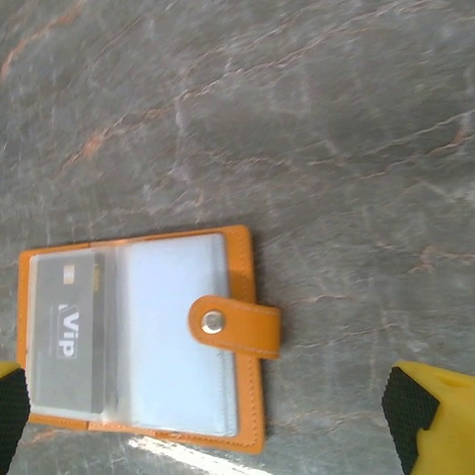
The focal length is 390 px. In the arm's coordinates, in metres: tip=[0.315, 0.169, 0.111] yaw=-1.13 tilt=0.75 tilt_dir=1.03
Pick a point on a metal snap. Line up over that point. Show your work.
Metal snap: pixel (212, 319)
Going straight down, the gripper lands at: (299, 337)
Error right in the picture ≈ -0.031 m
Error up in the picture ≈ 0.009 m
Picture right, in the arm's axes = (cos(yaw), sin(yaw)) = (cos(-1.13), sin(-1.13)) = (0.427, -0.904)
Picture up, in the arm's axes = (-sin(yaw), cos(yaw)) = (0.904, 0.427)
Move = error right × picture right + error up × picture up = -0.031 × (0.427, -0.904) + 0.009 × (0.904, 0.427) = (-0.005, 0.032) m
Target = tip + move = (0.315, 0.169) + (-0.005, 0.032) = (0.310, 0.201) m
Length of the move = √((-0.005)² + 0.032²) = 0.032 m
Lined up to begin with (within 0.02 m)? 0.032 ≥ 0.02, so no
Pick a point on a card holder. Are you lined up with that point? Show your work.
Card holder: pixel (178, 333)
Going straight down, the gripper lands at: (299, 337)
Error right in the picture ≈ -0.057 m
Error up in the picture ≈ 0.000 m
Picture right, in the arm's axes = (cos(yaw), sin(yaw)) = (cos(-1.13), sin(-1.13)) = (0.427, -0.904)
Picture up, in the arm's axes = (-sin(yaw), cos(yaw)) = (0.904, 0.427)
Move = error right × picture right + error up × picture up = -0.057 × (0.427, -0.904) + 0.000 × (0.904, 0.427) = (-0.024, 0.052) m
Target = tip + move = (0.315, 0.169) + (-0.024, 0.052) = (0.291, 0.221) m
Length of the move = √((-0.024)² + 0.052²) = 0.057 m
Lined up (within 0.02 m)? 0.057 ≥ 0.02, so no
